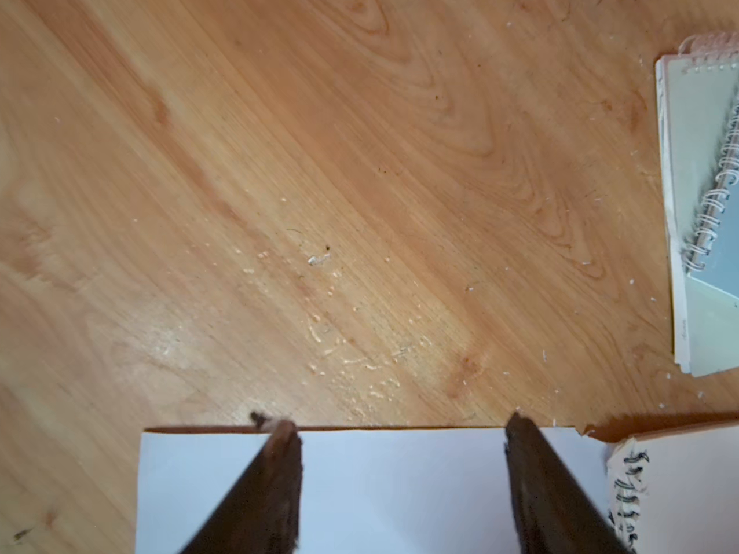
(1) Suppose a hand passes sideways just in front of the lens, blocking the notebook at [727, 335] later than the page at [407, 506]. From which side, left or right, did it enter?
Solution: left
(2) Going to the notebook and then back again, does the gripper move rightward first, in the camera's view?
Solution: yes
